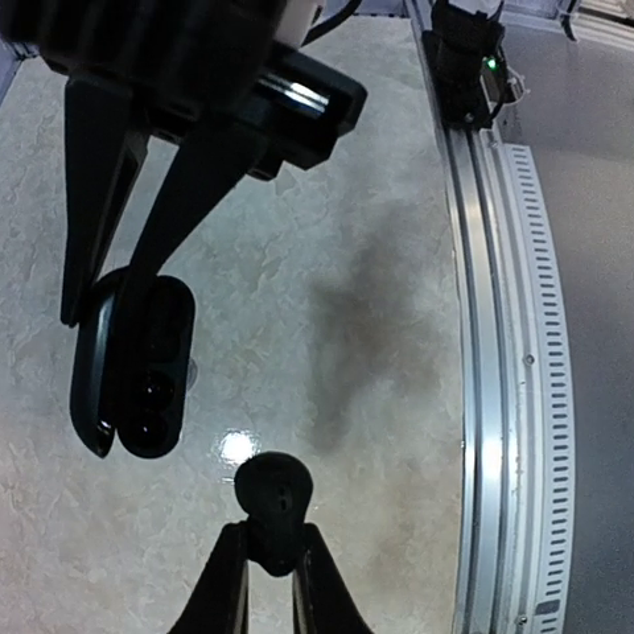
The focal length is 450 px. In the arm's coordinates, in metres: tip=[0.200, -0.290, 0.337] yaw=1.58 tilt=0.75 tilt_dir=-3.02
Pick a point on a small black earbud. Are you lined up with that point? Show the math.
Small black earbud: at (272, 493)
Going straight down, the gripper lands at: (270, 543)
Error right in the picture ~ 0.002 m
Error up in the picture ~ 0.013 m
Picture right, in the arm's axes = (cos(yaw), sin(yaw)) = (cos(1.58), sin(1.58)) = (-0.009, 1.000)
Picture up, in the arm's axes = (-sin(yaw), cos(yaw)) = (-1.000, -0.009)
Move = error right * picture right + error up * picture up = 0.002 * (-0.009, 1.000) + 0.013 * (-1.000, -0.009) = (-0.013, 0.002) m
Target = tip + move = (0.200, -0.290) + (-0.013, 0.002) = (0.187, -0.288) m
Distance to move = sqrt((-0.013)**2 + 0.002**2) = 0.013 m
Lined up (within 0.02 m)? 0.013 < 0.02, so yes
